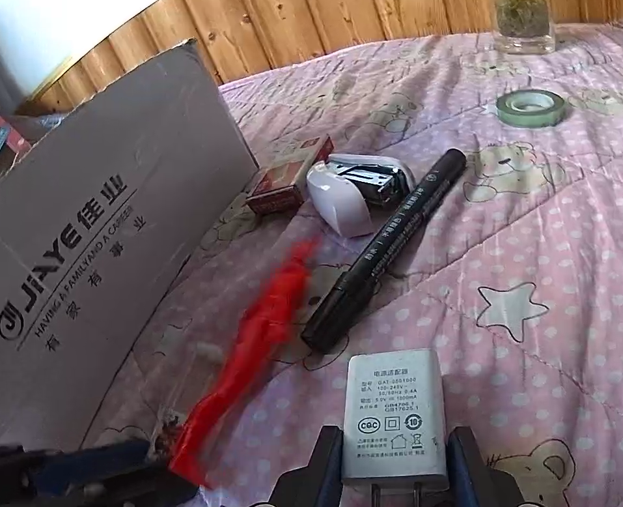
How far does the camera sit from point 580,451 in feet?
0.294

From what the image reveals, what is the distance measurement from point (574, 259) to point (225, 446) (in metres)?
0.164

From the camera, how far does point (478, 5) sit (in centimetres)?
44.0

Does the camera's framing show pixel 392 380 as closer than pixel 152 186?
Yes

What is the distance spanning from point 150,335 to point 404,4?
513 millimetres

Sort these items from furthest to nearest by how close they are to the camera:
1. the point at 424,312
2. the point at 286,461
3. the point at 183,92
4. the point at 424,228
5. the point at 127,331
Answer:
1. the point at 183,92
2. the point at 127,331
3. the point at 424,228
4. the point at 424,312
5. the point at 286,461

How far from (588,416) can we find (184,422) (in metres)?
0.156

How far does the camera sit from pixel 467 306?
0.147 m

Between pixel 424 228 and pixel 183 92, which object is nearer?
pixel 424 228

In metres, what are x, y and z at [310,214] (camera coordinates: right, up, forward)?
(-0.001, 0.023, 0.230)

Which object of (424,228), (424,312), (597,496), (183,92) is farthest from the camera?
(183,92)

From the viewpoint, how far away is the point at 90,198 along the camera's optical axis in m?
0.196

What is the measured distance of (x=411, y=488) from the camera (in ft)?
0.329

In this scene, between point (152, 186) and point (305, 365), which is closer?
point (305, 365)

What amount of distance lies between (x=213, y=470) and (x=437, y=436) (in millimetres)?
92

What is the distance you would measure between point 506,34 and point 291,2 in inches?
12.22

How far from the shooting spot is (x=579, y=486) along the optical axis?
82mm

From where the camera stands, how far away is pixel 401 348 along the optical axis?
0.476 ft

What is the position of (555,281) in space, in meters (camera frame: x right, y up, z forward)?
(0.096, -0.008, 0.138)

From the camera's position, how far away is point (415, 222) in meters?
0.185

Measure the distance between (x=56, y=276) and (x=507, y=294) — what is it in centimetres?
21.5

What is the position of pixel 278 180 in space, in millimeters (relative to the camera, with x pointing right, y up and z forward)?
(-22, 46, 251)

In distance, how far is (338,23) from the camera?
51.9 cm
